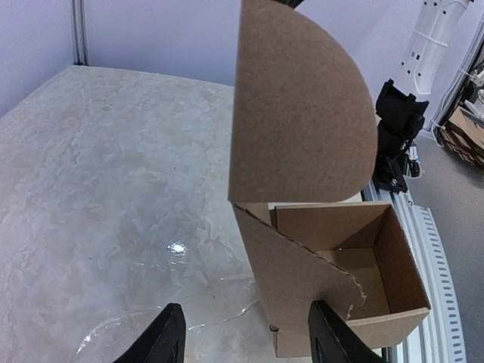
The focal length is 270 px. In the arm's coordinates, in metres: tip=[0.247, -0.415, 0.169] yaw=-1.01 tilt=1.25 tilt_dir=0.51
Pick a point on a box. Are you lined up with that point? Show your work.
Box: pixel (305, 128)
Going straight down, the gripper lands at: (219, 361)
Offset right in the picture ≈ 0.006 m
Offset up in the picture ≈ 0.027 m
Picture right, in the arm's axes = (cos(yaw), sin(yaw)) = (cos(-1.01), sin(-1.01)) = (0.532, -0.847)
Picture up, in the arm's axes = (-sin(yaw), cos(yaw)) = (0.847, 0.532)
Move = offset right × picture right + offset up × picture up = 0.006 × (0.532, -0.847) + 0.027 × (0.847, 0.532) = (0.026, 0.009) m
Target = tip + move = (0.247, -0.415) + (0.026, 0.009) = (0.273, -0.406) m
Distance to move = √(0.026² + 0.009²) = 0.028 m
Lined up (within 0.02 m)? 0.028 ≥ 0.02, so no
